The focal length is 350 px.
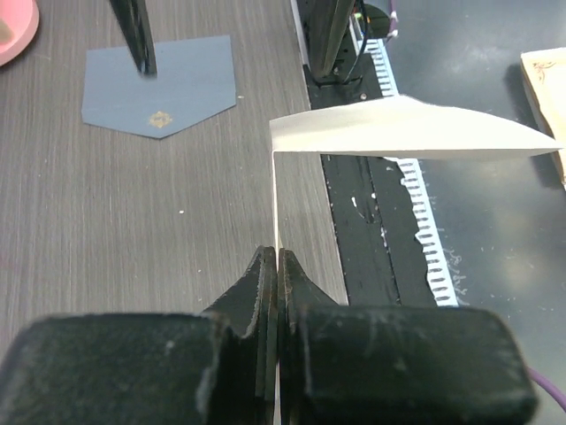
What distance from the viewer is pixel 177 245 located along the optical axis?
0.433 meters

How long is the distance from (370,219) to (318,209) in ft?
0.217

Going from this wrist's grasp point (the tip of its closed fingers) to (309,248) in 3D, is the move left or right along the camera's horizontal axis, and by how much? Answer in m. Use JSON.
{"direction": "right", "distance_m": 0.036}

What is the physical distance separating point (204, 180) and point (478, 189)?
1.181 feet

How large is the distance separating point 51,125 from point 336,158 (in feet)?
1.319

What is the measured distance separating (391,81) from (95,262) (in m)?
0.471

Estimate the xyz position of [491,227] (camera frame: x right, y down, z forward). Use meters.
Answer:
(0.262, 0.016, 0.436)

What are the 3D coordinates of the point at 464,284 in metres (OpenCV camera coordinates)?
(0.217, 0.084, 0.414)

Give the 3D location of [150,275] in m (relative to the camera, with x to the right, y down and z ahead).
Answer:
(-0.162, 0.075, 0.422)

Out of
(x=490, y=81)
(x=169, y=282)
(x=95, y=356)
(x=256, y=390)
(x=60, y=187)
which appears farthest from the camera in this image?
(x=490, y=81)

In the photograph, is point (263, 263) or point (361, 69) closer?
point (263, 263)

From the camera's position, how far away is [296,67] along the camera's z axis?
0.513m

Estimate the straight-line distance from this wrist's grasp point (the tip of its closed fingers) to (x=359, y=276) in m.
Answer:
0.294

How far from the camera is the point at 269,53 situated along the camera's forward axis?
1.709 ft

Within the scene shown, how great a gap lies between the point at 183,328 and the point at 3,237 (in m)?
0.532

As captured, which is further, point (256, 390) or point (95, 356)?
point (256, 390)

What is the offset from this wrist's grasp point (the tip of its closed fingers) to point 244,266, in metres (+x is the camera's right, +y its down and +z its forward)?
(-0.045, 0.046, 0.276)

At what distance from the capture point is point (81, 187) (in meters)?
0.457

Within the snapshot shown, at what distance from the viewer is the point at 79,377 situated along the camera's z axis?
0.098 feet

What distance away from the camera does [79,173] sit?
46.2cm

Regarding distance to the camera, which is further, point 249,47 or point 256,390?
point 249,47

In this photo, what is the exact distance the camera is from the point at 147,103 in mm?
495

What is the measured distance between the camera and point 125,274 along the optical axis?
1.385 ft

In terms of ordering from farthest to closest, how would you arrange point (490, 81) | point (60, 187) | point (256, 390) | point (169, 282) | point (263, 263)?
1. point (490, 81)
2. point (60, 187)
3. point (169, 282)
4. point (263, 263)
5. point (256, 390)

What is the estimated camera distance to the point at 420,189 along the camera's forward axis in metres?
0.451

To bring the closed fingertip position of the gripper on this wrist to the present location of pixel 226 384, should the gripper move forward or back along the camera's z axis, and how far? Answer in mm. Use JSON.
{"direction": "back", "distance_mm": 109}

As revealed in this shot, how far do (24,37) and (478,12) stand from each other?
27.23 inches
